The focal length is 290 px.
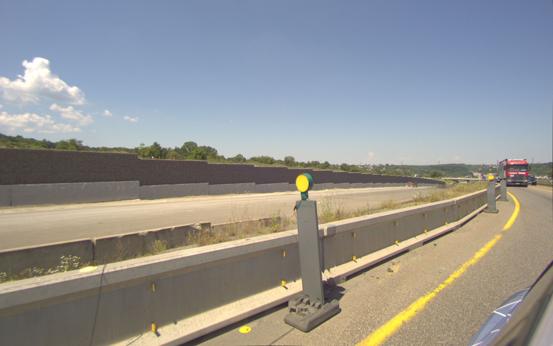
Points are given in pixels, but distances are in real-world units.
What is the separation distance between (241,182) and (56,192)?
2450 cm

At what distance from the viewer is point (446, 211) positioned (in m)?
7.51

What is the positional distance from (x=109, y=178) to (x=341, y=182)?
189 ft

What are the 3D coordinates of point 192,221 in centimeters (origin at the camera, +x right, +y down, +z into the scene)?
(-448, 279, 1592)

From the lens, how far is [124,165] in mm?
31622

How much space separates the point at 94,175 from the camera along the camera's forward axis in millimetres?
29265

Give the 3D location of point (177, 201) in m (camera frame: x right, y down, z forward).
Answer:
(-9.85, 3.16, 29.49)

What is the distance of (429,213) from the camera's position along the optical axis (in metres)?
6.69

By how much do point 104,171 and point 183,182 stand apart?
9.60 metres

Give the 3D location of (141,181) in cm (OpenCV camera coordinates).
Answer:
(-1517, 130, 3308)

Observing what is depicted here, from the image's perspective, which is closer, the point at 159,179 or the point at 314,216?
the point at 314,216

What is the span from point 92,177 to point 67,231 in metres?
18.5

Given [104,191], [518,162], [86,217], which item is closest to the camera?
[86,217]

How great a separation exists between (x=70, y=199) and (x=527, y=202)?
115 feet

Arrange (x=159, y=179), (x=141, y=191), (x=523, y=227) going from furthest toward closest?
(x=159, y=179), (x=141, y=191), (x=523, y=227)

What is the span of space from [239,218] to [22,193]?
20717mm

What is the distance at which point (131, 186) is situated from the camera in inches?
1255

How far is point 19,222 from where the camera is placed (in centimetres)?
1563

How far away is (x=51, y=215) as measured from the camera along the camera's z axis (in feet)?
60.8

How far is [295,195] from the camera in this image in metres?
42.1

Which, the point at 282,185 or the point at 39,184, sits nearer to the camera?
the point at 39,184

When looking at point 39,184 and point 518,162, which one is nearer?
point 39,184

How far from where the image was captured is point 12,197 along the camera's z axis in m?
24.0
